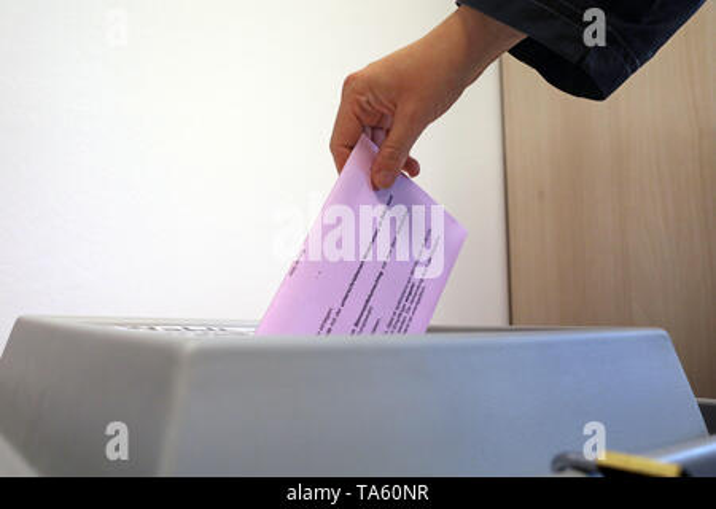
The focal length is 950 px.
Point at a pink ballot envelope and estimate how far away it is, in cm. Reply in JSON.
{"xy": [368, 260], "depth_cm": 73.8}
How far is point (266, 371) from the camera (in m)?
0.55
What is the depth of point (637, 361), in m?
0.68
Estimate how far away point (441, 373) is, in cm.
58.1
